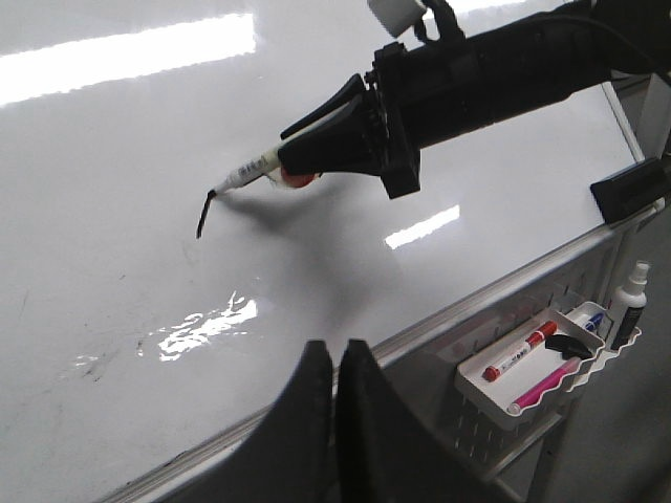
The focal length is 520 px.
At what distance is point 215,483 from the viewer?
6.3 centimetres

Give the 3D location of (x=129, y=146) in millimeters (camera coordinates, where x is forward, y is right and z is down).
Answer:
(353, -140, -57)

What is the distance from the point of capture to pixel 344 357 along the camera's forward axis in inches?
4.02

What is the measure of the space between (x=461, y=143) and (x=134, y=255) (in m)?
0.33

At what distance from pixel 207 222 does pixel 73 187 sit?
3.41 inches

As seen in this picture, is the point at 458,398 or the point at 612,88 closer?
the point at 458,398

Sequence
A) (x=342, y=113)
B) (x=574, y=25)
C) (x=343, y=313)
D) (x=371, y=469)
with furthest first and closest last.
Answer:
(x=343, y=313) → (x=342, y=113) → (x=574, y=25) → (x=371, y=469)

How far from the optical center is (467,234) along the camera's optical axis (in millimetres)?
499

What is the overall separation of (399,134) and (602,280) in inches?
22.94

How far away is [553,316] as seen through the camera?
2.285 feet

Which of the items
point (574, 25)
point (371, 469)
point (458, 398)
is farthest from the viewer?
point (458, 398)

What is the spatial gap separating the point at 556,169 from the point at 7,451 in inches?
22.13

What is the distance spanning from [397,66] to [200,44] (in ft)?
0.56

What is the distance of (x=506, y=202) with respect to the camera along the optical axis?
538 millimetres

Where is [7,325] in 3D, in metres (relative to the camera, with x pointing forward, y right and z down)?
(0.298, -0.187, 0.054)

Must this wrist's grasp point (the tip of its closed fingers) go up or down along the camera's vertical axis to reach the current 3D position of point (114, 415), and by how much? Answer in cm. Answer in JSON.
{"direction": "down", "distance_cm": 7.8}

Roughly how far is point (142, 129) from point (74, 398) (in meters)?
0.18

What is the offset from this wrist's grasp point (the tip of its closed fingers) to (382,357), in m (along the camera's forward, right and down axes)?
(0.301, 0.038, 0.070)

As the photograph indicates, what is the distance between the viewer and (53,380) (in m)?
0.30

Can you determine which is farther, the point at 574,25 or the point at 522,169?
the point at 522,169

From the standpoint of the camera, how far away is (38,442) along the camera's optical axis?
29.2cm

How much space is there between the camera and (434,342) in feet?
1.49

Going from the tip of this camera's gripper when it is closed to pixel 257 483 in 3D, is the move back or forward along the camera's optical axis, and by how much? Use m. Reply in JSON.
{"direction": "back", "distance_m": 0.053}

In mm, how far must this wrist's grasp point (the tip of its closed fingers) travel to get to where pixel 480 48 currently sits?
240

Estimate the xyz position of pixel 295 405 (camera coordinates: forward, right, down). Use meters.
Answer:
(0.083, -0.007, 0.028)

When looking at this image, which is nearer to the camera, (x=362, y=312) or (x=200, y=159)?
(x=200, y=159)

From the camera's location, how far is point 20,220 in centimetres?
31.1
